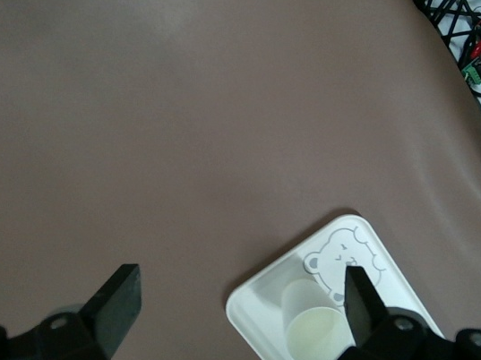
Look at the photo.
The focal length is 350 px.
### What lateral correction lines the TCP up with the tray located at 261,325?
0.7 cm to the right.

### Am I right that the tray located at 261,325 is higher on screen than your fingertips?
No.

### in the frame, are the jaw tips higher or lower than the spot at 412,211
Lower.

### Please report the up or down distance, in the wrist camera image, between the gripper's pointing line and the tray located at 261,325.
19.3 cm down.

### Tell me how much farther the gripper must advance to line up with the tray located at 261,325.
28.1 cm.

